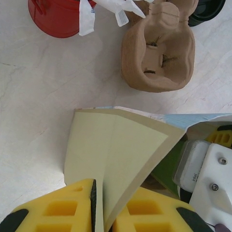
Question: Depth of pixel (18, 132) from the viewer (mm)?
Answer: about 277 millimeters

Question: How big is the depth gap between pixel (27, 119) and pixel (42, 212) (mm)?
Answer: about 223 millimeters

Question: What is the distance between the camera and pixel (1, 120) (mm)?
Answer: about 266 millimeters

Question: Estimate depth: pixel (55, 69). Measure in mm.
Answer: about 297 millimeters

